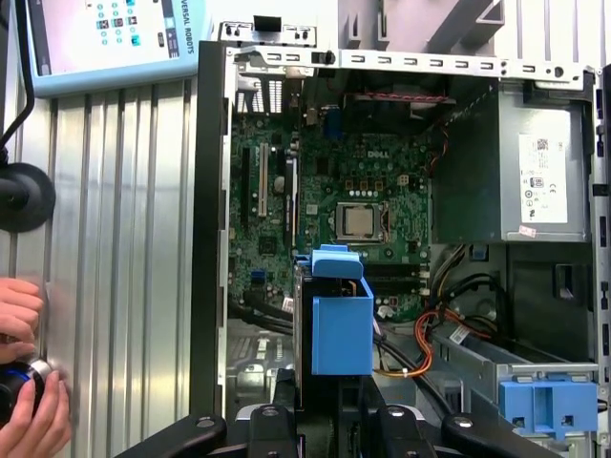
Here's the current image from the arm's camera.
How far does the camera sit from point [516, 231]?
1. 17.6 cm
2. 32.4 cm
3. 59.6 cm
2.
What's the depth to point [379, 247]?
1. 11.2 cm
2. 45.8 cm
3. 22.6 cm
2.
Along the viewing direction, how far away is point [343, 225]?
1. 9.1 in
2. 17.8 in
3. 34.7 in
2.
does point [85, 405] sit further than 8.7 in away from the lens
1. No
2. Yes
2.
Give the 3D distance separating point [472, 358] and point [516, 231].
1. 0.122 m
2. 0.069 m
1.
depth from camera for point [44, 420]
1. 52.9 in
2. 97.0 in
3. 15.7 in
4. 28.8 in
3.
